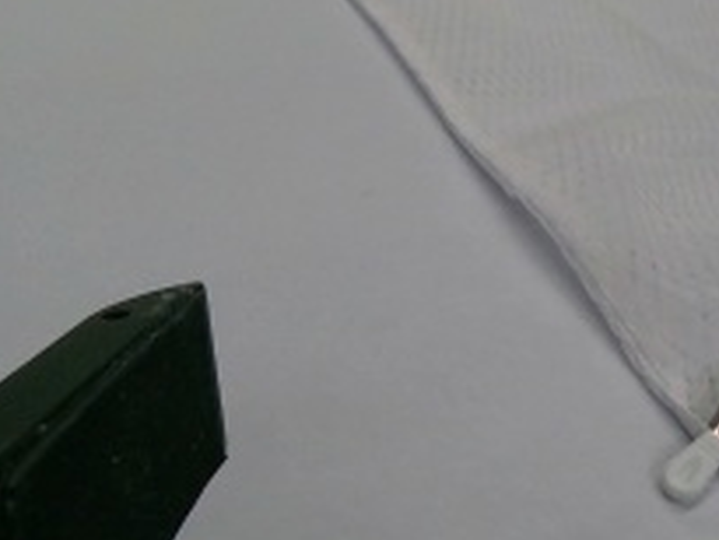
the surface at x=706, y=127 rearward offset from the surface at x=436, y=380 (millimetres): 118
the surface at x=605, y=387 z-depth (millimetres): 207
the surface at x=450, y=57 range from camera (millimetres): 344
depth of the surface at x=531, y=380 (millimetres): 208
less depth (the surface at x=650, y=306 vs the surface at x=633, y=534): surface at x=633, y=534
range the surface at x=436, y=380 to the surface at x=531, y=380 (millimetres): 27
